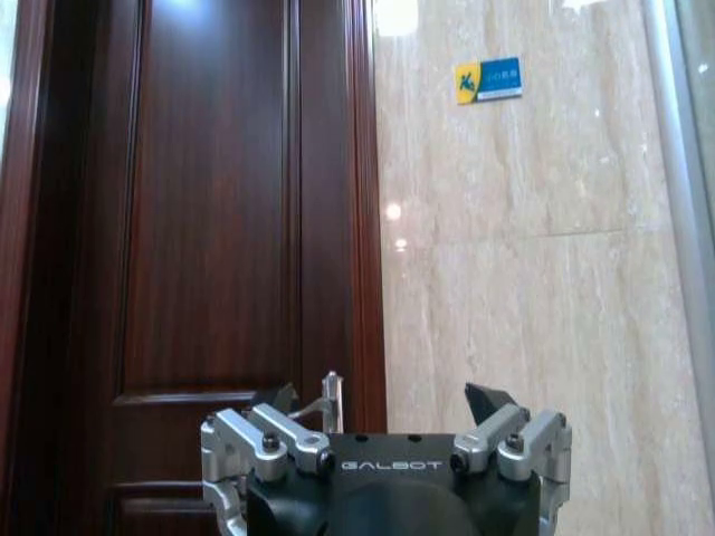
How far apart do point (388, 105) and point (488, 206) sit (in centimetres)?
26.3

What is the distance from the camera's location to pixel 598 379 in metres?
0.641

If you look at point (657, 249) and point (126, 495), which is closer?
point (657, 249)

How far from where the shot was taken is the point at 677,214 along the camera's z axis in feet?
2.137

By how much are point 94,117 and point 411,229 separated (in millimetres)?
870

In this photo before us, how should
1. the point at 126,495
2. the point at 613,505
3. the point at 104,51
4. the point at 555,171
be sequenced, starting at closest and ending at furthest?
the point at 613,505, the point at 555,171, the point at 126,495, the point at 104,51

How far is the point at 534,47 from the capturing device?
29.51 inches

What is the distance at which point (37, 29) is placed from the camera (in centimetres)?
86.6

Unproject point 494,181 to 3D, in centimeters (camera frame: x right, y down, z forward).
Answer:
(26.5, -13.7, 72.0)

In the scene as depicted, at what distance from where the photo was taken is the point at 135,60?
957 millimetres

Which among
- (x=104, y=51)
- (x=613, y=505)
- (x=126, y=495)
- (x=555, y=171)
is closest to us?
(x=613, y=505)

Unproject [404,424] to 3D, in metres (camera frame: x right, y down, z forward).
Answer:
(0.082, 0.210, 0.675)

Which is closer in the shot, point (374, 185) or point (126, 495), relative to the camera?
point (374, 185)

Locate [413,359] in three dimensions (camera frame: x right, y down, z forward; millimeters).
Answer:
(101, 122, 696)

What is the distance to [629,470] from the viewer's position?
0.614 metres

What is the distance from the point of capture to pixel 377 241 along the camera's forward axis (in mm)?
695

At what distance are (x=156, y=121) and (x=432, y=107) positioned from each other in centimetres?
69.7

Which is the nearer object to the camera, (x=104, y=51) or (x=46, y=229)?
(x=46, y=229)

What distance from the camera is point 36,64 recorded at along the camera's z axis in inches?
33.53

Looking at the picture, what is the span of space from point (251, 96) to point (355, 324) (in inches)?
20.70

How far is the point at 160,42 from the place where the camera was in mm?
959

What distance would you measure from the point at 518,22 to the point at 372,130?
1.152 ft

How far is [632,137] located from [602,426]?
0.409 metres
